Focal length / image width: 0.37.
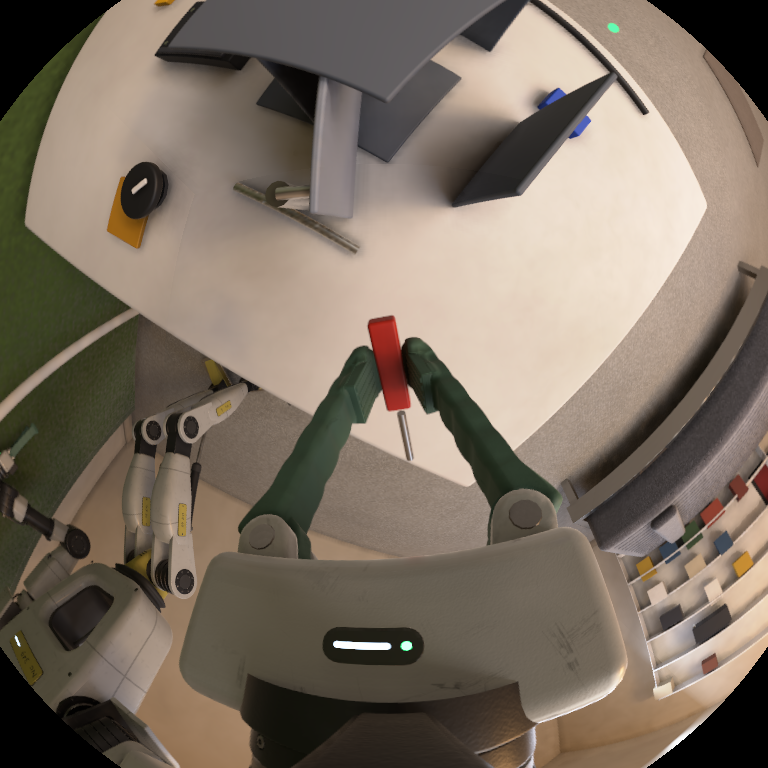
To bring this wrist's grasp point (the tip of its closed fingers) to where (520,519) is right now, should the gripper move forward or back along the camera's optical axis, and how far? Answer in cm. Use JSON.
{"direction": "back", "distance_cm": 11.5}

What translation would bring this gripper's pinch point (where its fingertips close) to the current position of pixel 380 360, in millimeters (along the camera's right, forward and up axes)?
(-7, -14, 2)

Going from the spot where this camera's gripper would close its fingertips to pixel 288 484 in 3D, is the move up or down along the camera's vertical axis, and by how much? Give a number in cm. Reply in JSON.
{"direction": "down", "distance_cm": 4.8}

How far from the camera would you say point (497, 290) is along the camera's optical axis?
10.72 inches

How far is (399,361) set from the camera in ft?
0.532

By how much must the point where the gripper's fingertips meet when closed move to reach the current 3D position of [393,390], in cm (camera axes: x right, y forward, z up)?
(0.1, -0.4, -1.6)

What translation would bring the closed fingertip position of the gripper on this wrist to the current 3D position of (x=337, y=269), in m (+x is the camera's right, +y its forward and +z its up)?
(-0.052, 0.089, 0.104)

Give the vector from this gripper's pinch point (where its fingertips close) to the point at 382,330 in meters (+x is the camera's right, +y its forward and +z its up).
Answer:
(-0.005, -0.023, 0.018)

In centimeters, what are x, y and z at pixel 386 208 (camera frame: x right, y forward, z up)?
(0.2, 23.2, 16.8)

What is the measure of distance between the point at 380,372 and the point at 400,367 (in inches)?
0.48

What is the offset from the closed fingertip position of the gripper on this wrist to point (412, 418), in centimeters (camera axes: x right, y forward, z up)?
(3.3, 19.0, -5.7)

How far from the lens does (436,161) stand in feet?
0.668

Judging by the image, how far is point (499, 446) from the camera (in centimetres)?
8.8

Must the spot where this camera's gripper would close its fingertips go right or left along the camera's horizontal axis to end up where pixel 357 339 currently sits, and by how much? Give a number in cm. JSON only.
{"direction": "left", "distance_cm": 3.4}

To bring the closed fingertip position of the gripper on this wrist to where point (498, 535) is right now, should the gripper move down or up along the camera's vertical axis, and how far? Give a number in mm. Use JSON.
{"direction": "down", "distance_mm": 50}

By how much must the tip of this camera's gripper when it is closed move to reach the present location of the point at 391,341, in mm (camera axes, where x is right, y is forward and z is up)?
(0, -20, 12)

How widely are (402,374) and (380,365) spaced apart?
1.4 centimetres

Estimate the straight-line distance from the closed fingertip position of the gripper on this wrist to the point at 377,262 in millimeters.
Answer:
139

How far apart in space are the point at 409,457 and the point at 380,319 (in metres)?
0.111

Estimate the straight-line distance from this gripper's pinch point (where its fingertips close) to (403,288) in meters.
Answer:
0.132
